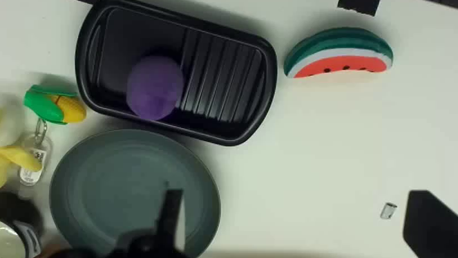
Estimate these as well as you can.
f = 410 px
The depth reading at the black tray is 524 millimeters.
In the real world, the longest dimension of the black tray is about 258 millimeters.
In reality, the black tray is 148 millimeters wide.
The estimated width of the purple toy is 68 millimeters.
